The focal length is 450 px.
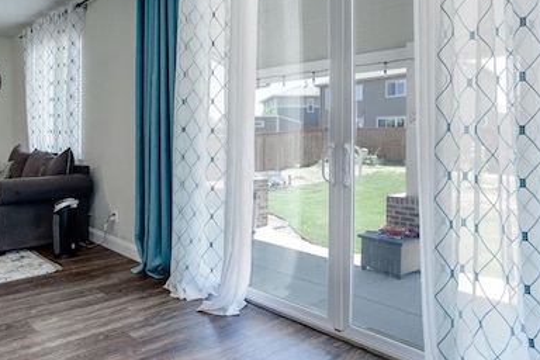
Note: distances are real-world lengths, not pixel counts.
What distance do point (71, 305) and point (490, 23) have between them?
2733 mm

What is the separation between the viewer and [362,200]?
2.54 metres

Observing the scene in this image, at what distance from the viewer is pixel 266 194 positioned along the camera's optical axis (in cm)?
302

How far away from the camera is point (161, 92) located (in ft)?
10.9

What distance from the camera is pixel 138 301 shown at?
2989 millimetres

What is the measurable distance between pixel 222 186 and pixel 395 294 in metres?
1.23

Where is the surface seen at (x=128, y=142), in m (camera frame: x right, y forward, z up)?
(-1.28, 3.94, 0.34)

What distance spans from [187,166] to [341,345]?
144cm

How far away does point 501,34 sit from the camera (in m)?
1.84

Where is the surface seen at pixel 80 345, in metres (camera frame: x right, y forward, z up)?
(-1.00, 2.35, -0.87)

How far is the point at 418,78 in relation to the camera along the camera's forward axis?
2061 millimetres

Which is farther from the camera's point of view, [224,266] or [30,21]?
[30,21]

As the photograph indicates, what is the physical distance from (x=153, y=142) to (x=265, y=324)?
5.10ft

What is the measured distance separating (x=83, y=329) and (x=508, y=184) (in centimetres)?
221

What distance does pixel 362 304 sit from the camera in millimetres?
2606

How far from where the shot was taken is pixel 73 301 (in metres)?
2.91

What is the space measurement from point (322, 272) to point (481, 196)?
1.08 meters

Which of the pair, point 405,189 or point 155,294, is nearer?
point 405,189

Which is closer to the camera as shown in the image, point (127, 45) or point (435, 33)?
point (435, 33)

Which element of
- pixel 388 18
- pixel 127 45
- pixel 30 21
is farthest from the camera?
pixel 30 21

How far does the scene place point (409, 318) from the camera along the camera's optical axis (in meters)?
2.48

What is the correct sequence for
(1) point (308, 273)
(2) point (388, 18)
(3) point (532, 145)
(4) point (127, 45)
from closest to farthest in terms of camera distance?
(3) point (532, 145) → (2) point (388, 18) → (1) point (308, 273) → (4) point (127, 45)

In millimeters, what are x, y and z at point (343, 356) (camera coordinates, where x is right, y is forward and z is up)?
(348, 2441, -873)
